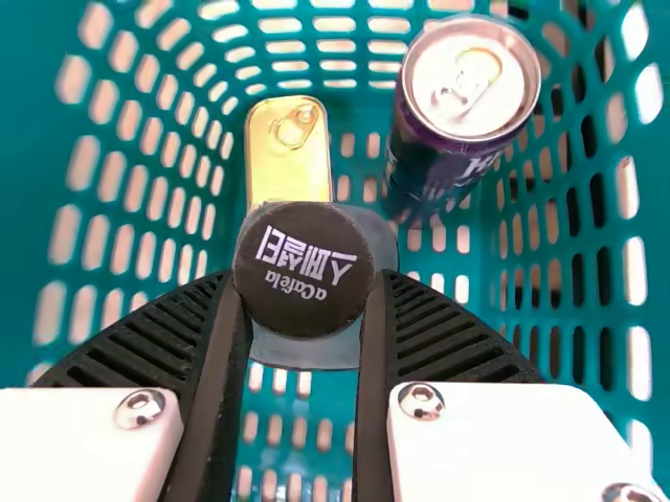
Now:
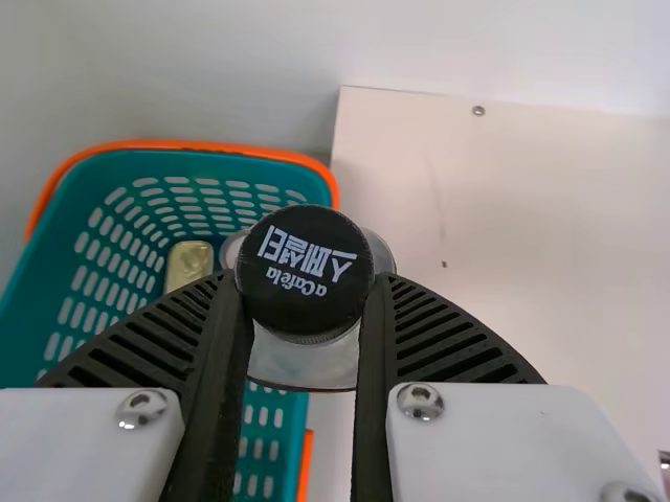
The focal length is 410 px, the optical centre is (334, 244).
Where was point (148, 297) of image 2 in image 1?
[217, 203]
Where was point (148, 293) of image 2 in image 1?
[215, 196]
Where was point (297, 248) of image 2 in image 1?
moved
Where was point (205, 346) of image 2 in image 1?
on the gripper
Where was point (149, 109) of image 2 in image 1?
out of view
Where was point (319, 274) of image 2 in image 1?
moved
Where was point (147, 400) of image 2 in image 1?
on the gripper
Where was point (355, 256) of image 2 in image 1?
moved
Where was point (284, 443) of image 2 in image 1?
hidden
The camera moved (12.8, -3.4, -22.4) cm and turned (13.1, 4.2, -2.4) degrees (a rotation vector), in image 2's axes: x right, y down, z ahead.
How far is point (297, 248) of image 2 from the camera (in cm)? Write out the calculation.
In image 1: it moved, so can't triangulate
Depth ≈ 11.5 cm
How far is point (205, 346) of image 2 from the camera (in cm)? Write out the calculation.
In image 1: it moves with the camera, so can't triangulate
Depth ≈ 9.1 cm
